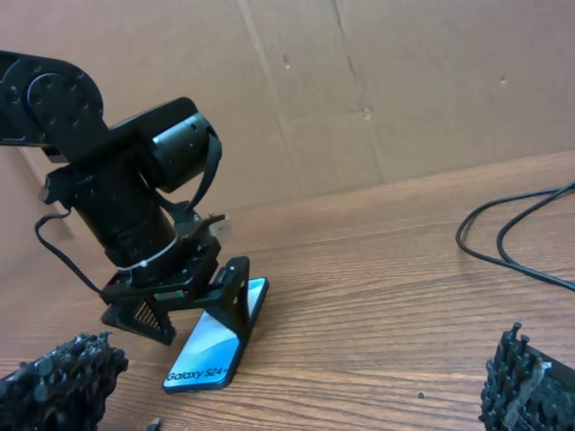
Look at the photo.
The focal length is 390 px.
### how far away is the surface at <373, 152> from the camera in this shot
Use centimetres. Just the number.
62.2

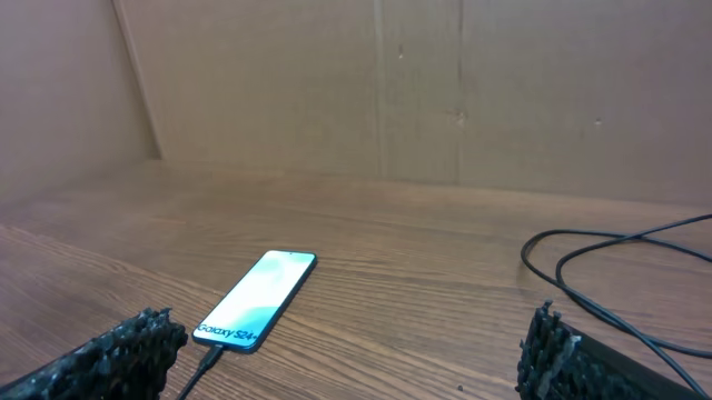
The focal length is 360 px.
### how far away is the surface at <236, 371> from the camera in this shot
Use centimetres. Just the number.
32.3

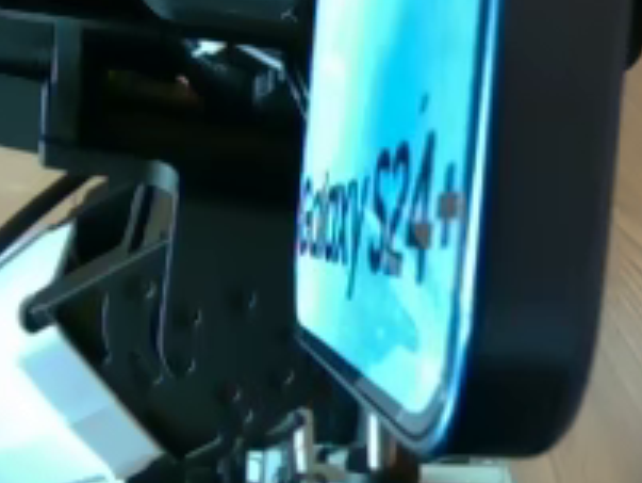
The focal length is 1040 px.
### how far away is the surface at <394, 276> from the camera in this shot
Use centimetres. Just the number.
6.9

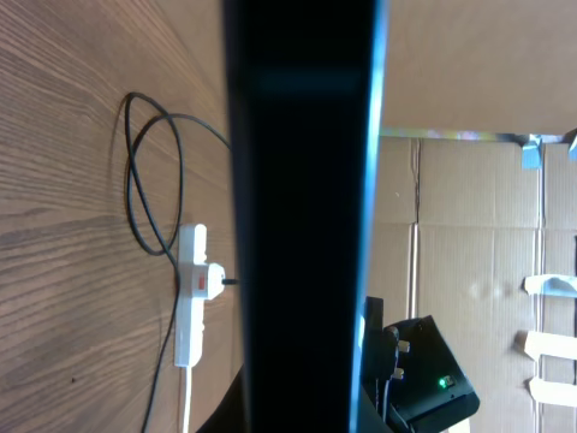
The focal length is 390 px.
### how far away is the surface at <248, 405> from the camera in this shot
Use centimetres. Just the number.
6.2

